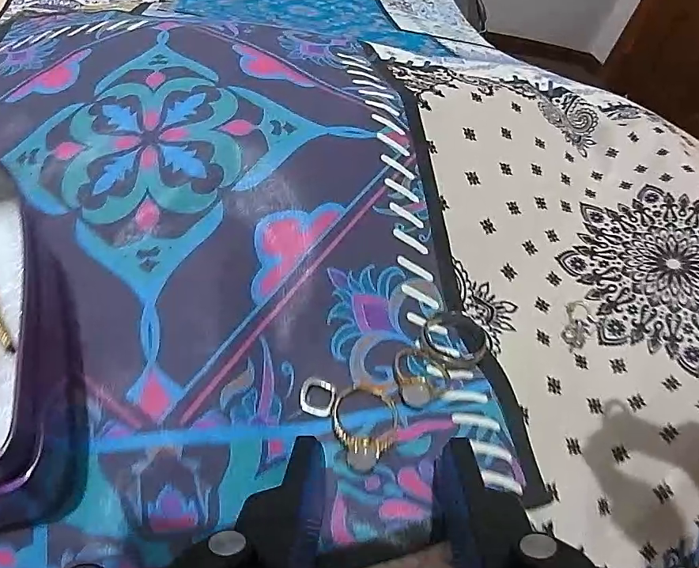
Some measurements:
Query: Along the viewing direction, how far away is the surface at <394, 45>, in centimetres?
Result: 38 cm
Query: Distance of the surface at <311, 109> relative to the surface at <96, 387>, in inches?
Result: 5 in
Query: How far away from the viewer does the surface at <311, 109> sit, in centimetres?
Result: 18 cm
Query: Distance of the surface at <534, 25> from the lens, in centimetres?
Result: 166 cm
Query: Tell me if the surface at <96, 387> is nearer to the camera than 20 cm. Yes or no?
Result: yes
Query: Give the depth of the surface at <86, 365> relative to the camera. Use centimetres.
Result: 11 cm
